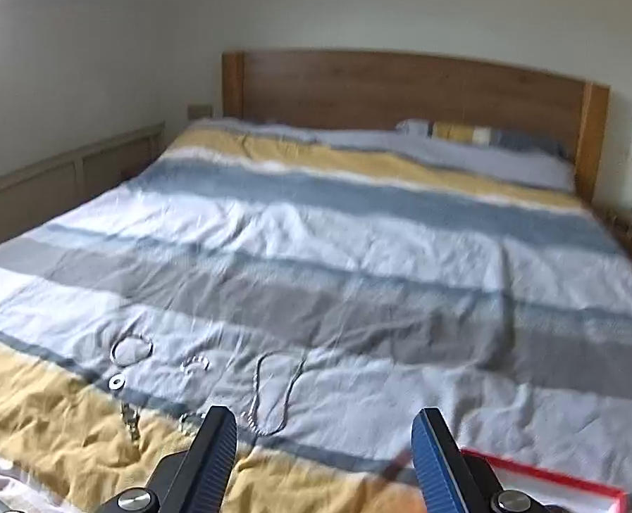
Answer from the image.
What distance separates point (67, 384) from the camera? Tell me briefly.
Its depth is about 0.52 meters.

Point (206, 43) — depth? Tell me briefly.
Close to 2.10 meters.

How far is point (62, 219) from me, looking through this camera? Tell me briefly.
Roughly 1.15 meters.

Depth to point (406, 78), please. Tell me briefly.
I'd say 1.82 meters.

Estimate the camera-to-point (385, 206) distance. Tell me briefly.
Point (385, 206) sits about 1.24 meters away.

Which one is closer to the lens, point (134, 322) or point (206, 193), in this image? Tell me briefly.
It's point (134, 322).

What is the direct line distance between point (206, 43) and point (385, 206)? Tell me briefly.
Close to 1.55 meters.

